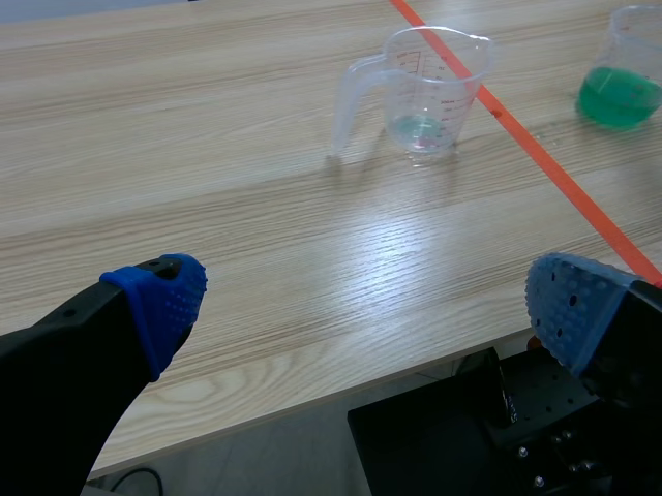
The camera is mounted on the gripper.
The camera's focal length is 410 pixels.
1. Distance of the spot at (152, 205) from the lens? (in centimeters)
It's 35.3 centimeters away.
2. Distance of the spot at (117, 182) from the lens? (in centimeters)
It's 36.8 centimeters away.
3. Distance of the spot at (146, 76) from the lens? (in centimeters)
It's 46.5 centimeters away.
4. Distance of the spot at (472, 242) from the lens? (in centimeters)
It's 33.6 centimeters away.
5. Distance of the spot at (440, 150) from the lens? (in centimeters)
It's 39.8 centimeters away.
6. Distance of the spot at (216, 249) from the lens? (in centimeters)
It's 32.8 centimeters away.
